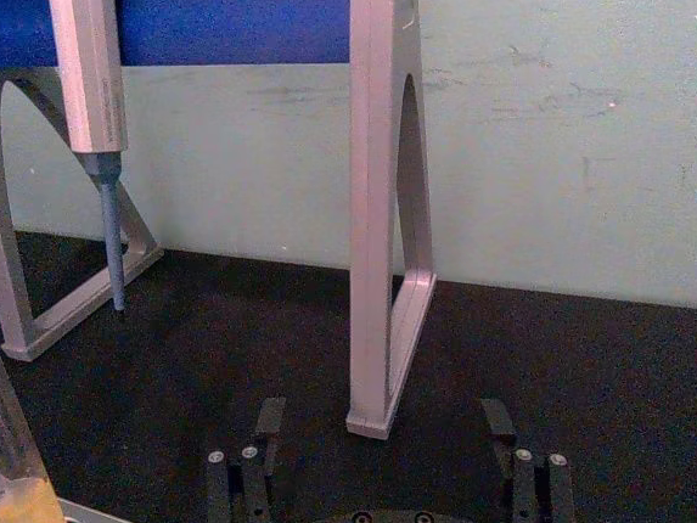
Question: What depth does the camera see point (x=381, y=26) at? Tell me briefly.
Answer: 0.213 meters.

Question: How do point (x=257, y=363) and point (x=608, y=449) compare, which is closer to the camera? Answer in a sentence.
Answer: Point (x=608, y=449) is closer.

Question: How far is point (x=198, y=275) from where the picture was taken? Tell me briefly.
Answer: Somewhere near 0.460 meters.

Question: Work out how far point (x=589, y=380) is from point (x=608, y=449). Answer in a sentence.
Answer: It comes to 0.054 meters.

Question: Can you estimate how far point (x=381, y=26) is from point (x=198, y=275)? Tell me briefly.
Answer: 0.316 meters or so.

